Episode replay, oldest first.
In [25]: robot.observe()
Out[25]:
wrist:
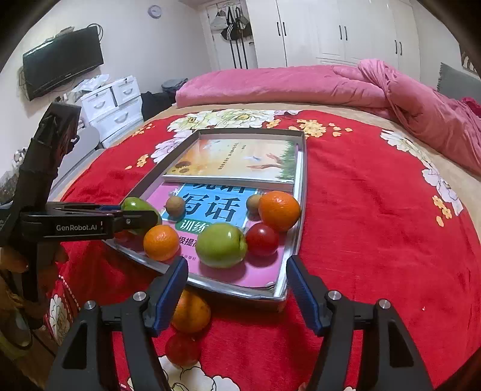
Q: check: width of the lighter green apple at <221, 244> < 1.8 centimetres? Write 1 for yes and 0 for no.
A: 0
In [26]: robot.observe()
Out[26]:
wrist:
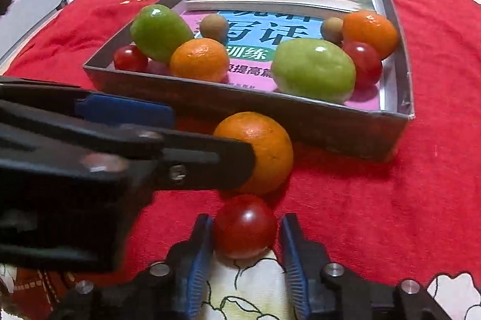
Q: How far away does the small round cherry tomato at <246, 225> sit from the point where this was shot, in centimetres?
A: 10.8 centimetres
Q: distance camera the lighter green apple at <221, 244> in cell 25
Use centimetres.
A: 14.2 centimetres
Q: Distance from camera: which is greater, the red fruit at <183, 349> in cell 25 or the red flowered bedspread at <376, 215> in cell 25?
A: the red flowered bedspread
